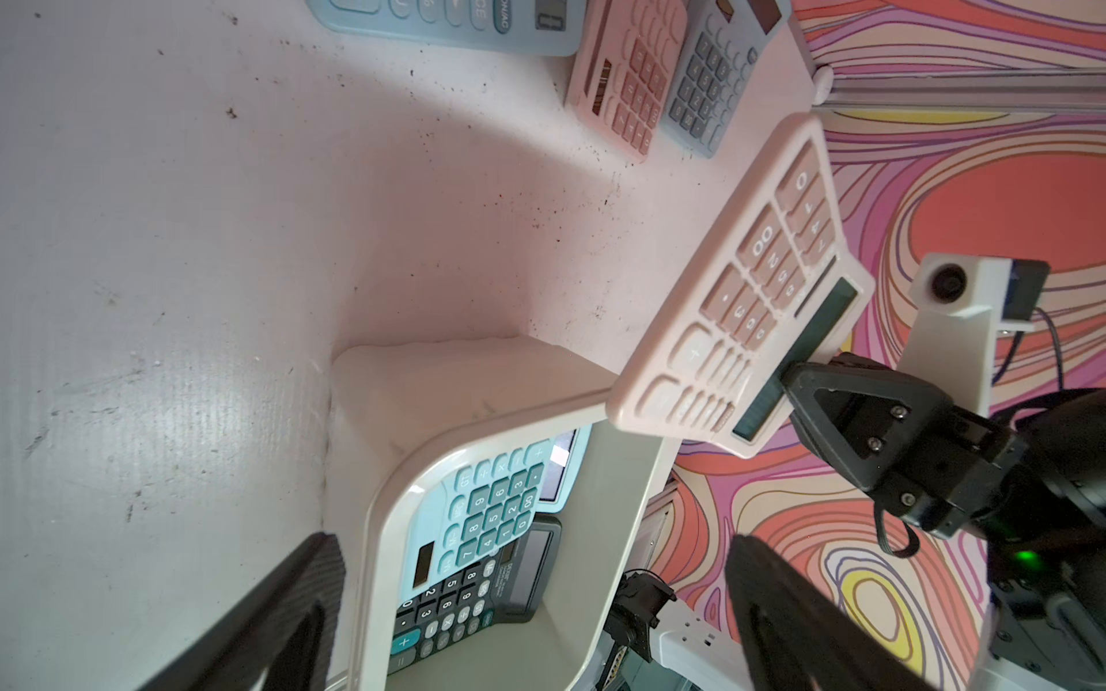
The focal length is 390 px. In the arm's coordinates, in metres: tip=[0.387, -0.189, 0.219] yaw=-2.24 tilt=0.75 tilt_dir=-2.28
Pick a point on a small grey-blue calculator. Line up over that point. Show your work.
Small grey-blue calculator: at (539, 27)
Going straight down, the gripper lands at: (317, 303)
Error right in the picture ~ 0.143 m
Error up in the picture ~ 0.132 m
Picture right, in the arm's axes = (cos(yaw), sin(yaw)) = (cos(-2.24), sin(-2.24)) = (-0.620, -0.784)
Picture up, in the arm's axes = (-sin(yaw), cos(yaw)) = (0.784, -0.620)
Move = error right * picture right + error up * picture up = 0.143 * (-0.620, -0.784) + 0.132 * (0.784, -0.620) = (0.015, -0.194) m
Target = tip + move = (0.387, -0.189) + (0.015, -0.194) = (0.402, -0.383) m
Length of the move = sqrt(0.015**2 + (-0.194)**2) = 0.195 m
Lined up already (within 0.02 m)? 0.195 >= 0.02, so no
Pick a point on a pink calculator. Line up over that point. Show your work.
Pink calculator: at (628, 56)
Going straight down, the gripper lands at: (317, 303)
Error right in the picture ~ 0.237 m
Error up in the picture ~ 0.126 m
Picture right, in the arm's axes = (cos(yaw), sin(yaw)) = (cos(-2.24), sin(-2.24)) = (-0.620, -0.784)
Picture up, in the arm's axes = (-sin(yaw), cos(yaw)) = (0.784, -0.620)
Move = error right * picture right + error up * picture up = 0.237 * (-0.620, -0.784) + 0.126 * (0.784, -0.620) = (-0.048, -0.264) m
Target = tip + move = (0.387, -0.189) + (-0.048, -0.264) = (0.339, -0.453) m
Length of the move = sqrt((-0.048)**2 + (-0.264)**2) = 0.268 m
Lined up already (within 0.02 m)? 0.268 >= 0.02, so no
